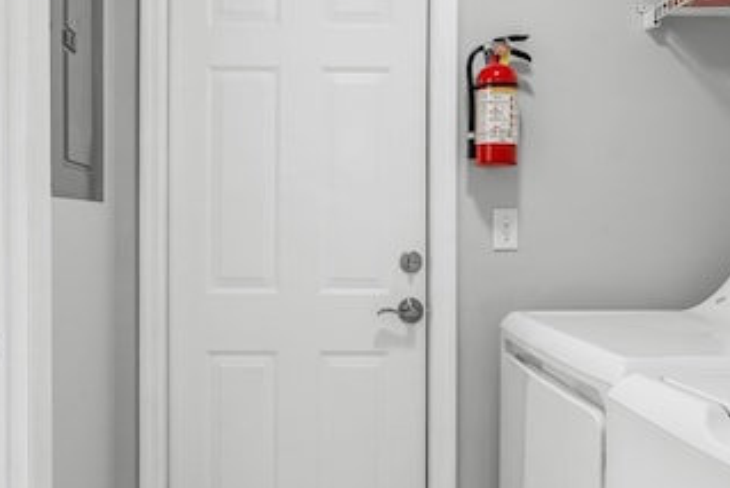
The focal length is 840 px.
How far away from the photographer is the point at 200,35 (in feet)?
7.57

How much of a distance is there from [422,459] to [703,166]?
1120 mm

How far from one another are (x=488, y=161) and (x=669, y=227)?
1.85ft

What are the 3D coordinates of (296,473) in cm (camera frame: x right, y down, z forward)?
(-20, 64, 236)

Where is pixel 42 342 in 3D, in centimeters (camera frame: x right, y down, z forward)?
(-63, 19, 158)

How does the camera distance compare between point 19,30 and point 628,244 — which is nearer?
point 19,30

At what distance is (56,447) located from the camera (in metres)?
1.69

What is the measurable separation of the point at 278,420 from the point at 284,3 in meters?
1.17

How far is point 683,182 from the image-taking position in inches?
93.8

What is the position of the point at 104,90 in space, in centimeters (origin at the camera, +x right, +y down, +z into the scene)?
(-66, -39, 207)

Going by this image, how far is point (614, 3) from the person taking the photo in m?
2.35

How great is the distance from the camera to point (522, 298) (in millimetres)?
2340

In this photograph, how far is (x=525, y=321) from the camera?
2070mm

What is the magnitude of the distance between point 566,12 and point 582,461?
1.28 metres

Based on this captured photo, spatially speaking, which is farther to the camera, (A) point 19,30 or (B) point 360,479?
(B) point 360,479

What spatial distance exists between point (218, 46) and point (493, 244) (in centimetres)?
94

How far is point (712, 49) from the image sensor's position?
7.79 feet

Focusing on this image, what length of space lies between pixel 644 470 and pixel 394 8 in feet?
4.90

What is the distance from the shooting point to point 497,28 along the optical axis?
232 cm

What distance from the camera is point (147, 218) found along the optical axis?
223cm

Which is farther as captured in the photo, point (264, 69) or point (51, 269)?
point (264, 69)
